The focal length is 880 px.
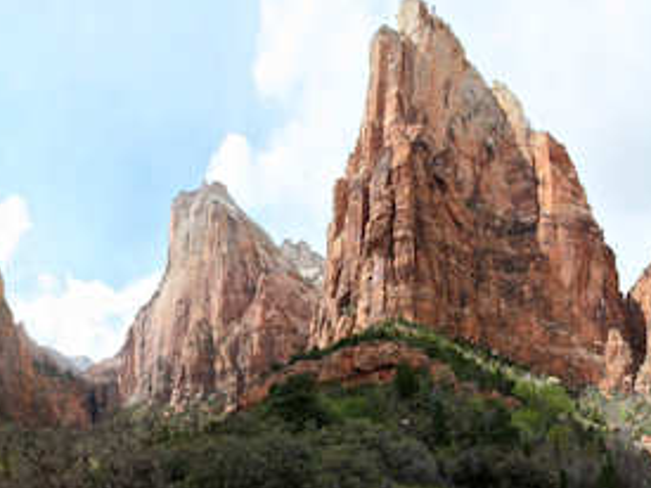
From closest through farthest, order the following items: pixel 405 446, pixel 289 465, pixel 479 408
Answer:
pixel 289 465, pixel 405 446, pixel 479 408

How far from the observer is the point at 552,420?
85.4 m

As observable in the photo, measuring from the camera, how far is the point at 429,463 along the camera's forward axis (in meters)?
50.5

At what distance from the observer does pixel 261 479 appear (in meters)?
36.0

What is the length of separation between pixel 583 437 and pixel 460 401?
10.5 meters

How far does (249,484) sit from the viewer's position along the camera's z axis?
36.0 metres

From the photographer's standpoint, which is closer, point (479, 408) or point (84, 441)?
point (84, 441)

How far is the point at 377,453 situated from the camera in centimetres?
4898

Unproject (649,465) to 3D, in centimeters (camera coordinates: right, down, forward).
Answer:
(2055, 1484, 6364)

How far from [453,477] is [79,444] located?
67.6ft

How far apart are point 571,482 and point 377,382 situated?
102ft

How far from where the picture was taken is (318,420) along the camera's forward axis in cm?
6557

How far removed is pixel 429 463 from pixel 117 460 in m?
19.4

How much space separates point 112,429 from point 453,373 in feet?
151

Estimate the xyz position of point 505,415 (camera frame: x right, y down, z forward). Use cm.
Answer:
(1333, 1370, 7333)

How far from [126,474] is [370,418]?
34.7 meters

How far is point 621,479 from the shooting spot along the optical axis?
51.9 m

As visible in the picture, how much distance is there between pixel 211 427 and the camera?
68335 mm

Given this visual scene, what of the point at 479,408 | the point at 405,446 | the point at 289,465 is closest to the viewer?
the point at 289,465

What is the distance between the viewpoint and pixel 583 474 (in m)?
52.2

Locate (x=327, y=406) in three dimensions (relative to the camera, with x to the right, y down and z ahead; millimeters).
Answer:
(-281, 12898, 70324)

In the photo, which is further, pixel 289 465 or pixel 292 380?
pixel 292 380
